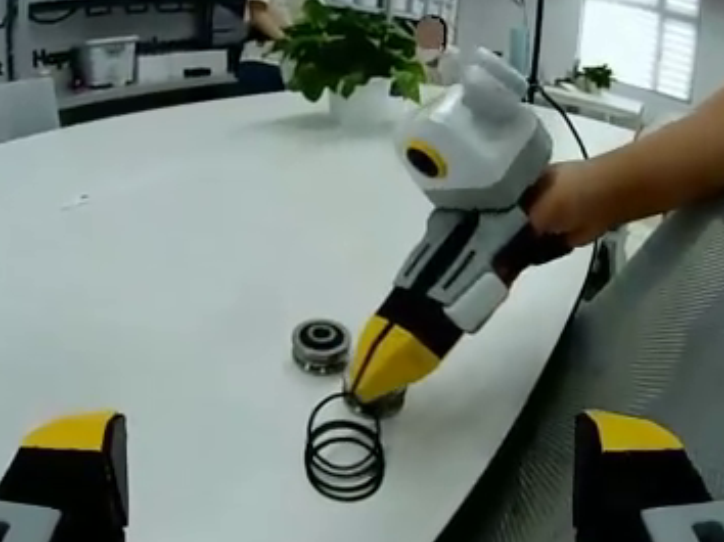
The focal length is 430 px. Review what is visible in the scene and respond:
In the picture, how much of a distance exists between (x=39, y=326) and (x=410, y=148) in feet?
1.07

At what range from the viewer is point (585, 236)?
9.88 inches

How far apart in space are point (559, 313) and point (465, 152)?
0.773 feet

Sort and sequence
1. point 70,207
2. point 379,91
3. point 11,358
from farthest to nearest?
point 379,91 > point 70,207 > point 11,358

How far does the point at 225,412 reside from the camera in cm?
25.7

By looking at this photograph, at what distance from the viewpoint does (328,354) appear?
28.8 centimetres

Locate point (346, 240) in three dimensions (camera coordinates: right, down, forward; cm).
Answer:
(-1.7, -3.4, 47.5)

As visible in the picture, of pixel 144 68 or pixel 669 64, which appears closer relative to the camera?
pixel 144 68

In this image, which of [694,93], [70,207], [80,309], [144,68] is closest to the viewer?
[80,309]

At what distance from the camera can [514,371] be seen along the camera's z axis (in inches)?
12.15

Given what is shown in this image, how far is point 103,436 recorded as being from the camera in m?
0.09

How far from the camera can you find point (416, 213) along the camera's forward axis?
0.55m

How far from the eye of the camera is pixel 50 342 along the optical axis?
0.28 meters

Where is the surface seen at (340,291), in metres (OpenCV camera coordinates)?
(-0.019, 0.018, 0.388)

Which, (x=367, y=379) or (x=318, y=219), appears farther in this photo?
(x=318, y=219)

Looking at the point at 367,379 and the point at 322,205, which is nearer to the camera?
the point at 367,379

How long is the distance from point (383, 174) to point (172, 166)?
350mm

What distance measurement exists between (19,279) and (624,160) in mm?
536

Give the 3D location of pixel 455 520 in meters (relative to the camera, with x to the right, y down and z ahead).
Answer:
(0.051, 0.142, 0.210)

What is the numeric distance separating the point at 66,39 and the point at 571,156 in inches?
103.02

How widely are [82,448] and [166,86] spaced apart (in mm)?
2434

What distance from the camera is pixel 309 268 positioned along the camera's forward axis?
0.42 meters

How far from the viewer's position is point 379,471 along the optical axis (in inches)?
9.02
